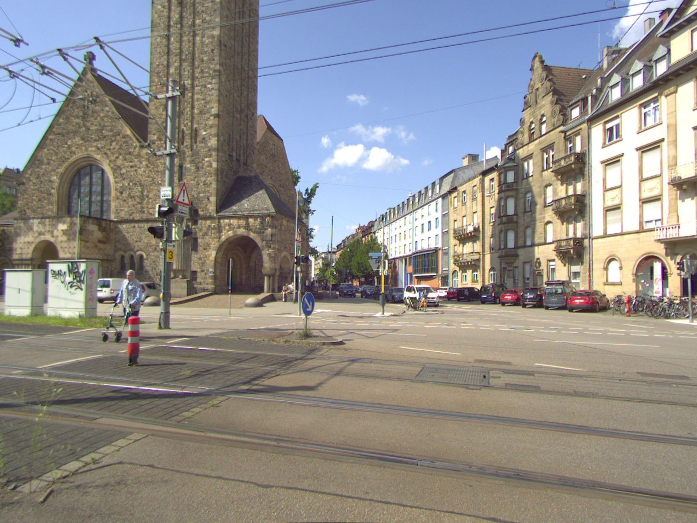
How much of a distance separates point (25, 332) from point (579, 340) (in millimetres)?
14701

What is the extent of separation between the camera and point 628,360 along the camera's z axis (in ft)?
27.4

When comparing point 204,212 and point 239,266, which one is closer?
point 204,212

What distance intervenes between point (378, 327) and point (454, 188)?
178 ft

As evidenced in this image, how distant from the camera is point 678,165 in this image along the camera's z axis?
29.1 m

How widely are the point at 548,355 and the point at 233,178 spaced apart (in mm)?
33670

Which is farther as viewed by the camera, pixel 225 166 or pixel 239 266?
pixel 239 266

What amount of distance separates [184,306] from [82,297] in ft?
35.9

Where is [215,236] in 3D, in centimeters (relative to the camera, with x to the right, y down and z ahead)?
(-1104, -198, 3513)

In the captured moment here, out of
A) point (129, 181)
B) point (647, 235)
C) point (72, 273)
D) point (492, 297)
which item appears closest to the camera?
point (72, 273)

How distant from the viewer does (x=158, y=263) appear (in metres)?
36.6

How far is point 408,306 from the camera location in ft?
101

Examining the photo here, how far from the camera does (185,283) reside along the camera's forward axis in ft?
115

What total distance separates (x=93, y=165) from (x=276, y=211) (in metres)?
19.9

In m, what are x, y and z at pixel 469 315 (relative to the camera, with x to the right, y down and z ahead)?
(6.14, 2.64, 21.99)

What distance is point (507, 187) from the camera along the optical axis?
49.1 meters

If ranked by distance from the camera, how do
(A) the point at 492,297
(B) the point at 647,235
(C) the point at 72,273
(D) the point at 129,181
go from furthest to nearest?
(A) the point at 492,297, (D) the point at 129,181, (B) the point at 647,235, (C) the point at 72,273

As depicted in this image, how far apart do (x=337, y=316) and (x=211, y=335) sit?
399 inches

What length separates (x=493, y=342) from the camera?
10880mm

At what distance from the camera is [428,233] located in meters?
76.3

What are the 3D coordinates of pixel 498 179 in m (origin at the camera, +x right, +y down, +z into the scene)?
(17.41, -9.18, 50.52)

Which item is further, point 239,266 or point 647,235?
point 239,266

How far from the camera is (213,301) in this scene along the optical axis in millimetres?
29807
